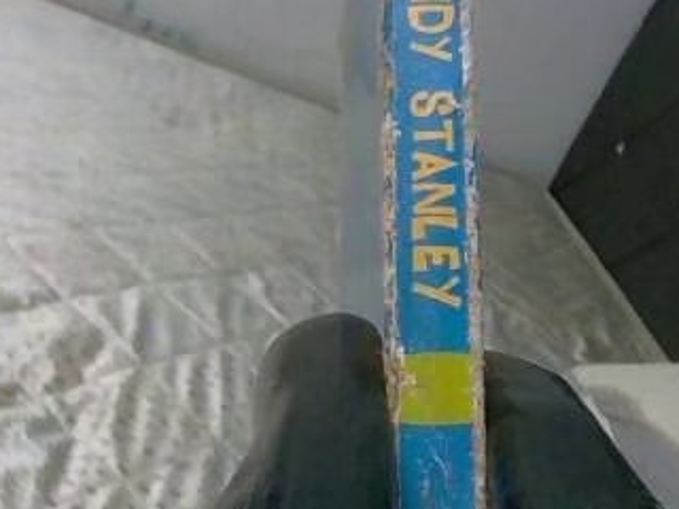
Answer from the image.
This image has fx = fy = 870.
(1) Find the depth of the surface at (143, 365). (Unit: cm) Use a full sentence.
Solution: From the viewpoint of this photo, the surface at (143, 365) is 70.7 centimeters away.
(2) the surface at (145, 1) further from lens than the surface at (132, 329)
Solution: Yes.
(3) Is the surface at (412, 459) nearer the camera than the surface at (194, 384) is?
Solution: Yes.
